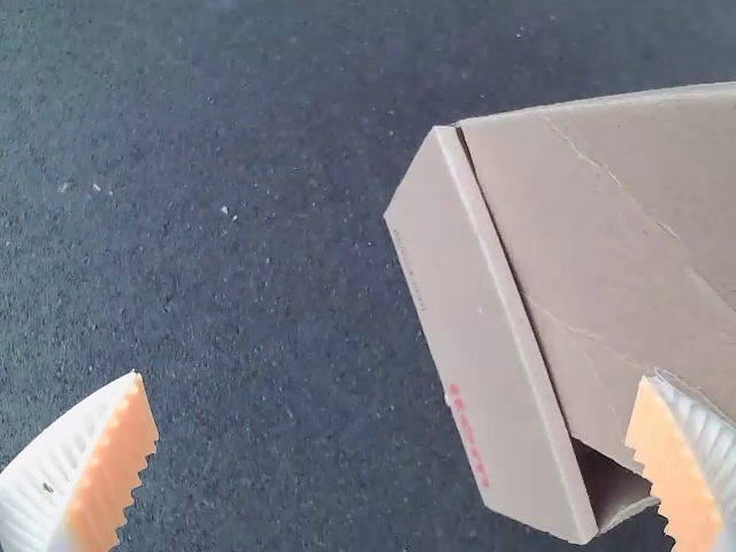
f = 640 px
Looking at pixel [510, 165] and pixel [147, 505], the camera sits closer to pixel [510, 165].
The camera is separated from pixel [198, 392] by 9.0 in.
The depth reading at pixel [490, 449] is 8.4 in.
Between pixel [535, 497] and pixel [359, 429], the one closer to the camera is pixel [535, 497].
